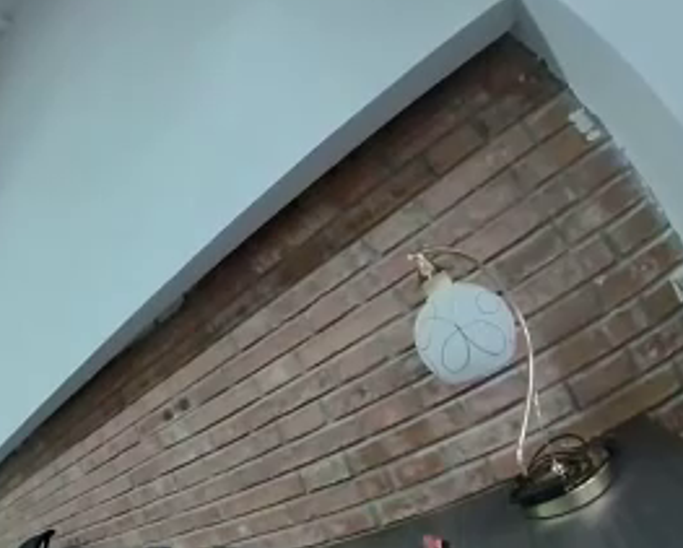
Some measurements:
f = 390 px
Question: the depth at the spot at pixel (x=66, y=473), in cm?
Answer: approximately 100.9 centimeters

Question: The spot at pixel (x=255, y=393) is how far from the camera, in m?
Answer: approximately 0.827 meters

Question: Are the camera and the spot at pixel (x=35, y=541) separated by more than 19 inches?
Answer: yes

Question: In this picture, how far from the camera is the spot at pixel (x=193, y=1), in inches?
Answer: approximately 33.3 inches

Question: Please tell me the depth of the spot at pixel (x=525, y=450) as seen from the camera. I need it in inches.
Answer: approximately 25.9 inches

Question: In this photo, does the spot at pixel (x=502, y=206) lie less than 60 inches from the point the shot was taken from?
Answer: yes

